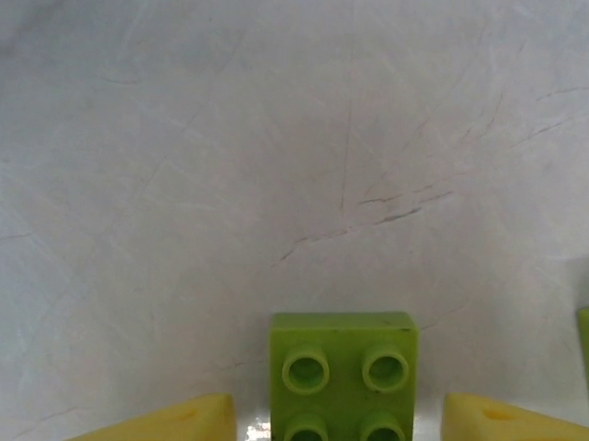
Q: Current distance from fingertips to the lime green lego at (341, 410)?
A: 0.4 centimetres, roughly.
